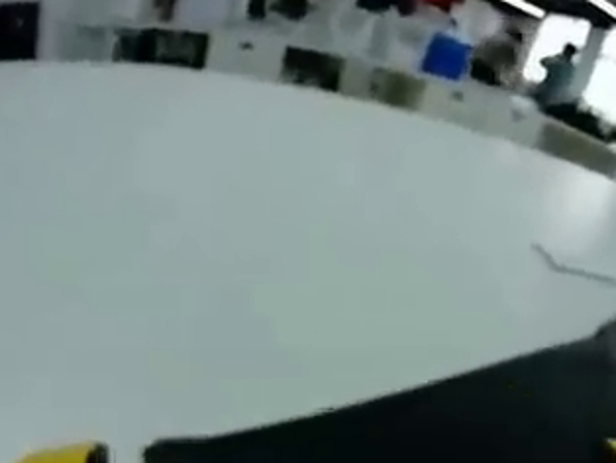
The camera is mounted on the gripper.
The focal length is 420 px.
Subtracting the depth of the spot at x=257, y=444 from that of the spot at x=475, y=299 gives 5.3 inches.
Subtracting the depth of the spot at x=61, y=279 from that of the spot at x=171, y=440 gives -2.8 inches.
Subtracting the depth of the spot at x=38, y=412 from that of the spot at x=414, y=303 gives 5.1 inches.
